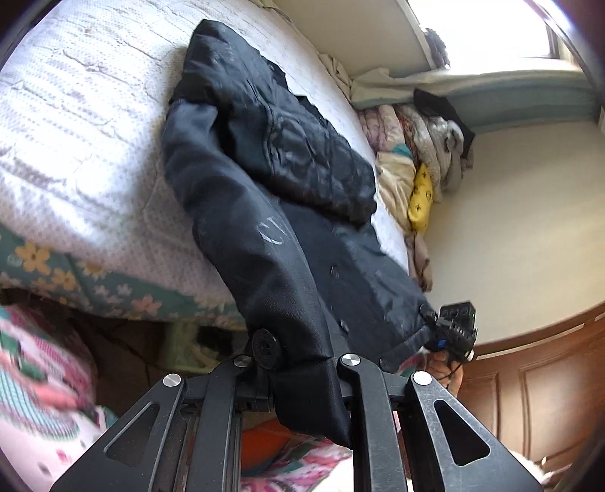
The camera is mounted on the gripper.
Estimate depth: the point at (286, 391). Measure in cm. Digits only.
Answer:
7.8
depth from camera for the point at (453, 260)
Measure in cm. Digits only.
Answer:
105.9
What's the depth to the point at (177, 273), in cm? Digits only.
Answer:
19.0
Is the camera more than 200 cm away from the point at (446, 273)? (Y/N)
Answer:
N
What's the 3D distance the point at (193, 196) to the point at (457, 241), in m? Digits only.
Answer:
1.347
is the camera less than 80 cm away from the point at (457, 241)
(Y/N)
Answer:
N
